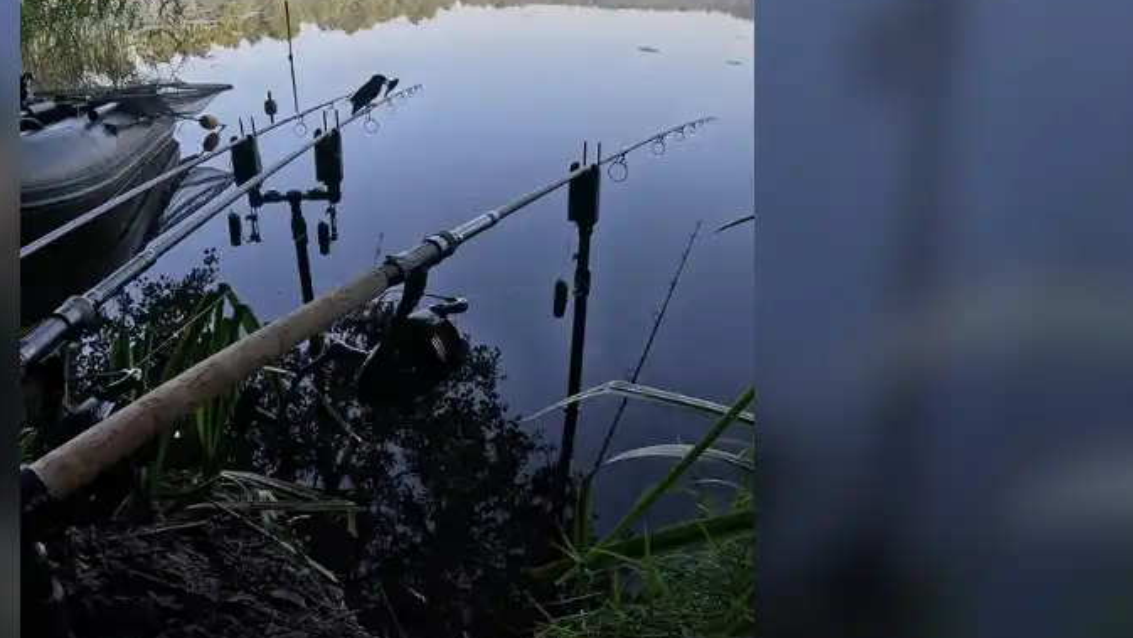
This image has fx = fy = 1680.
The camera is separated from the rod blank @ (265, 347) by 8.8 feet.
